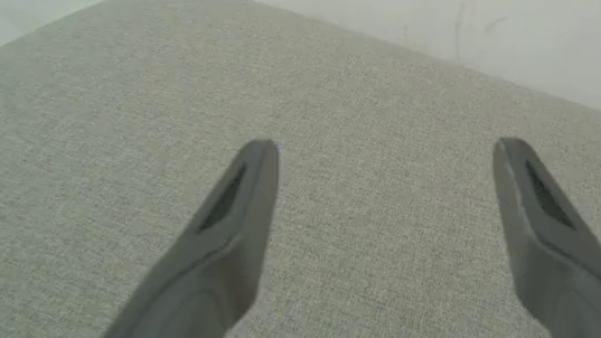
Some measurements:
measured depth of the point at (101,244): 28 centimeters
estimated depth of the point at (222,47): 42 centimeters
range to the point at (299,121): 35 centimeters
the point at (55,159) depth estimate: 32 centimeters
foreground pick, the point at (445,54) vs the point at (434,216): the point at (434,216)
